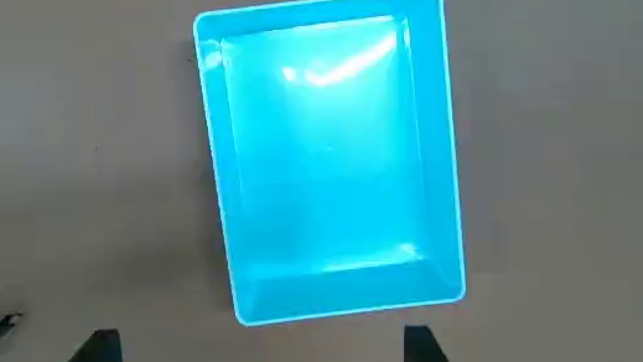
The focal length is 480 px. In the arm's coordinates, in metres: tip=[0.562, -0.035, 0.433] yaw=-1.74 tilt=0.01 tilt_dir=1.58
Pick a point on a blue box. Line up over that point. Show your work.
Blue box: pixel (326, 91)
Spot straight below the gripper: (292, 165)
Gap right in the image ≈ 0.041 m
Gap up in the image ≈ 0.088 m
Image right, in the arm's axes = (cos(yaw), sin(yaw)) = (cos(-1.74), sin(-1.74)) = (-0.168, -0.986)
Image up, in the arm's axes = (-sin(yaw), cos(yaw)) = (0.986, -0.168)
Move = gap right × image right + gap up × image up = 0.041 × (-0.168, -0.986) + 0.088 × (0.986, -0.168) = (0.080, -0.055) m
Goal = tip + move = (0.562, -0.035) + (0.080, -0.055) = (0.642, -0.090) m
Length of the move = √(0.080² + (-0.055)²) = 0.097 m
Lined up before the move (within 0.02 m)? 0.097 ≥ 0.02, so no
